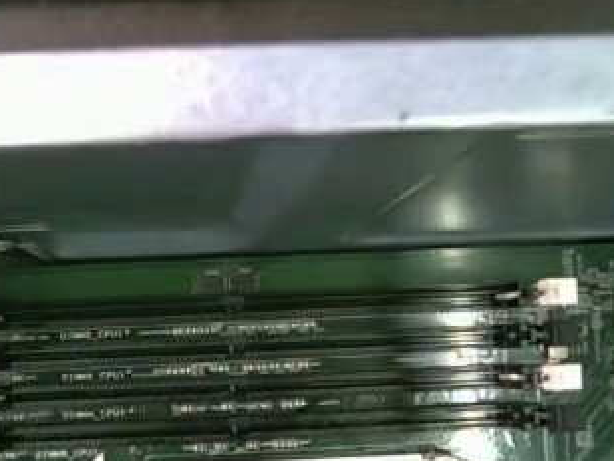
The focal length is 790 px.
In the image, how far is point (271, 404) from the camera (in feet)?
0.66

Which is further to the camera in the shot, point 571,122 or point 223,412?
point 223,412

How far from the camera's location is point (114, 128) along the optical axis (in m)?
0.06

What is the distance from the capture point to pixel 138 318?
199 mm

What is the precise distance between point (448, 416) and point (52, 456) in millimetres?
103

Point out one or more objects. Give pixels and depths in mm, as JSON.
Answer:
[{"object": "case wall", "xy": [155, 108], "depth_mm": 57}]

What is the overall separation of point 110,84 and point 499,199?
11.8 centimetres

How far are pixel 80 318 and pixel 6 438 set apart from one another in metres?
0.04

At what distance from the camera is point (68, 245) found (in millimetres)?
188

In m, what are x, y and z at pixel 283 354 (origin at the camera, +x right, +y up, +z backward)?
(-0.006, -0.032, -0.203)

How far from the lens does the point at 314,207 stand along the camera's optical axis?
0.16 meters

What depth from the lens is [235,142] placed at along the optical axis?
0.195 feet

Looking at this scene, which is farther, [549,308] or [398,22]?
[549,308]

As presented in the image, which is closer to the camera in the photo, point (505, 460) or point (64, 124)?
point (64, 124)

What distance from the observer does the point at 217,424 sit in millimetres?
198

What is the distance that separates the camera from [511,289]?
211 mm

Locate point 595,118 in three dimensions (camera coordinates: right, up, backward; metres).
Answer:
(0.021, 0.008, -0.062)

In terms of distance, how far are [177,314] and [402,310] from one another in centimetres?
5.8
